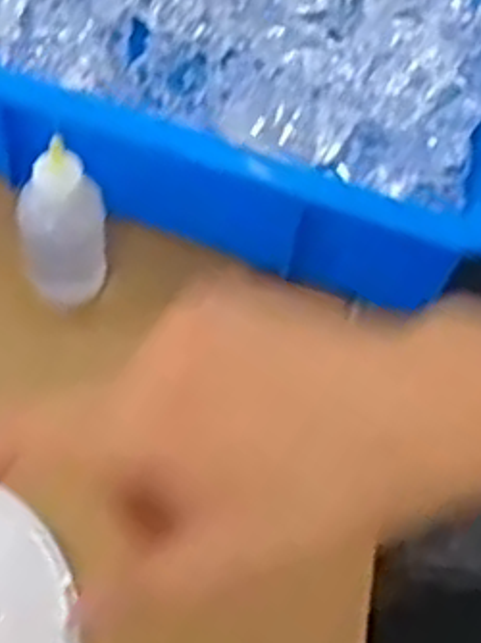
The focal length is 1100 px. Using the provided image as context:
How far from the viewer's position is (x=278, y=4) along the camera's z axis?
0.500 meters

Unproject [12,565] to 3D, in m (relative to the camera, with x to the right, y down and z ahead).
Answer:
(-0.086, 0.090, 0.427)

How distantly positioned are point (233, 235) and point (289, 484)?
0.185m

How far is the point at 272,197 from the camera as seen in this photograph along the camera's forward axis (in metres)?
0.421

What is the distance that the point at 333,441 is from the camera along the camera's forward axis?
0.311m

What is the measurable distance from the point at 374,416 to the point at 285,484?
30 millimetres

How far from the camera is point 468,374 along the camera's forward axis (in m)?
0.308

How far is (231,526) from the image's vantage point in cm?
31.2

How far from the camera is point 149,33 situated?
515 mm

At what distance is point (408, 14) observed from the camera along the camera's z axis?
47.6 centimetres

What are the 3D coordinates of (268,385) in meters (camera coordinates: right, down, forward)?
(0.007, 0.017, 0.312)

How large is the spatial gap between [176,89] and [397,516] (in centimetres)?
26.6

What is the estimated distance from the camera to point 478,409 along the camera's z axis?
12.11 inches

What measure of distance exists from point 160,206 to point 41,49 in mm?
99

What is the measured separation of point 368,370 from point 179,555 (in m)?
0.071

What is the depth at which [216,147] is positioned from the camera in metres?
0.418

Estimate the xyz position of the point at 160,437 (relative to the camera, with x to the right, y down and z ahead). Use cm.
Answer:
(-2.2, 3.2, 31.3)

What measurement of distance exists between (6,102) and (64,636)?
7.99 inches
